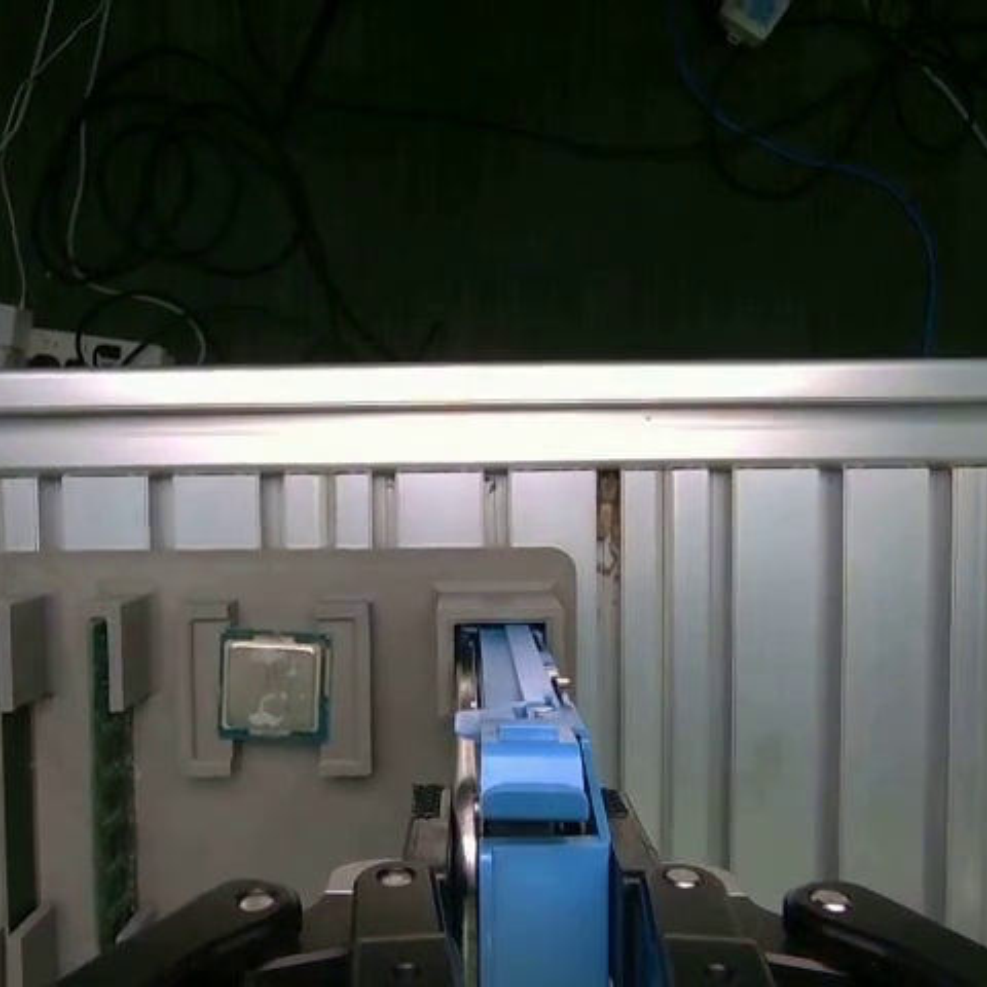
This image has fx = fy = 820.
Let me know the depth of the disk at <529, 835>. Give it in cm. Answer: 12.9 centimetres
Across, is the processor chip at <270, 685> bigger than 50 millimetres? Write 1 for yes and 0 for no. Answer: 0
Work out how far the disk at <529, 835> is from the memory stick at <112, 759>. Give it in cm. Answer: 19.4 centimetres
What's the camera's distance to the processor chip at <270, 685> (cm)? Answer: 27.1 centimetres
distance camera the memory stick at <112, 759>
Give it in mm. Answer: 269 millimetres
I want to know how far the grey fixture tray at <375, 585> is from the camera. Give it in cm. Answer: 28.3 centimetres
